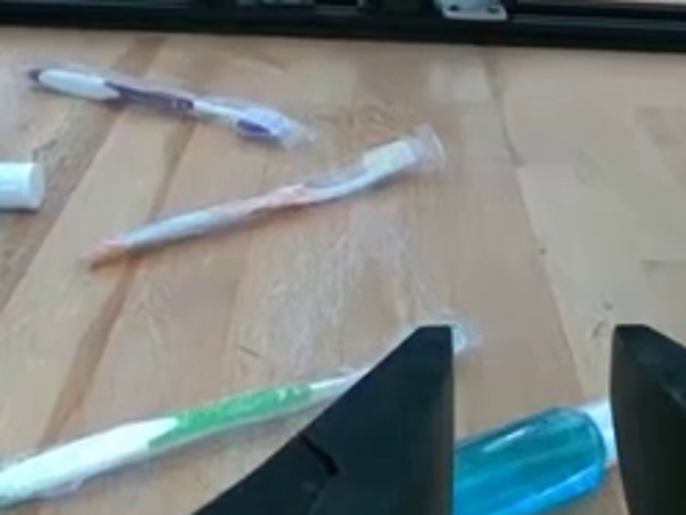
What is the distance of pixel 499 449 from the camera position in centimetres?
29.5

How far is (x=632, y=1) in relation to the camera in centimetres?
73.2

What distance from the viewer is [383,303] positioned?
15.44 inches

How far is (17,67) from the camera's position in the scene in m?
0.620

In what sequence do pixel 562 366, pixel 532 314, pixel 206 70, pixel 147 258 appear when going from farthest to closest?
pixel 206 70 → pixel 147 258 → pixel 532 314 → pixel 562 366

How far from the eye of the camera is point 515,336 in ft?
1.224

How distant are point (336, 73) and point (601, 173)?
0.212 m

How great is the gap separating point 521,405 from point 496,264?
9.8cm

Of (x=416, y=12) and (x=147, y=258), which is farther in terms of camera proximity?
(x=416, y=12)

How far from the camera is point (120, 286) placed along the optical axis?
0.402 meters

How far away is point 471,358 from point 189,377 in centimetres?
11.0

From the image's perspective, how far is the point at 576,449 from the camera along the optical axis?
0.970 ft

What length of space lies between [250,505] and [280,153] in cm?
45.8

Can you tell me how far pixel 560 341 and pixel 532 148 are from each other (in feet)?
0.616

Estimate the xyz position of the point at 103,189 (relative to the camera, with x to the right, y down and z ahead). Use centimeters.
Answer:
(-12.0, -3.5, 47.4)

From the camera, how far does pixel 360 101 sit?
0.583 meters

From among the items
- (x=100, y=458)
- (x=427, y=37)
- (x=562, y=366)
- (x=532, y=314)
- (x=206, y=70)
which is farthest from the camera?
(x=427, y=37)

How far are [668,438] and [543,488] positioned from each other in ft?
0.702

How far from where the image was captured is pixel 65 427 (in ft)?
1.077

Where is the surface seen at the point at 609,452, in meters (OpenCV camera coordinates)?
(0.093, 0.067, 0.305)

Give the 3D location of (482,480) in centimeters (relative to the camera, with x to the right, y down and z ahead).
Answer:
(4.5, 7.1, 28.6)

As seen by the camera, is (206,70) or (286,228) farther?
(206,70)

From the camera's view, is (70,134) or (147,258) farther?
(70,134)
